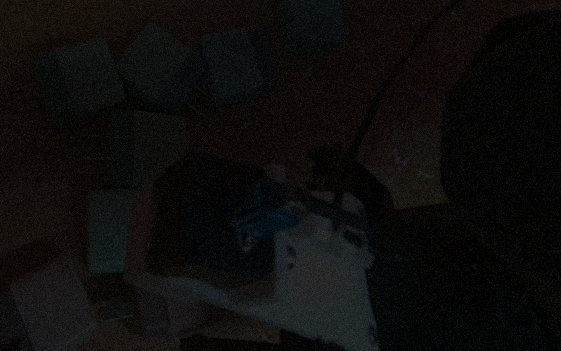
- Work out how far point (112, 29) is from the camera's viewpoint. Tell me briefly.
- 29.6 cm or so.
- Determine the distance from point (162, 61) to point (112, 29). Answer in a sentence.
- It comes to 4.8 cm.
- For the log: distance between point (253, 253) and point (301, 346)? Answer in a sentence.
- It comes to 4.1 cm.
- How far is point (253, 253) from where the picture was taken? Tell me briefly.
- Depth: 14.6 cm.
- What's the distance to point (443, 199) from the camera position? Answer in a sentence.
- It's about 38.3 cm away.
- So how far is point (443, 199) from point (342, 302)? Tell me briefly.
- 22.3 cm or so.
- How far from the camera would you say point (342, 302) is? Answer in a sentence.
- The camera is 18.0 cm from point (342, 302).
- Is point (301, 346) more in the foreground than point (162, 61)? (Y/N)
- Y
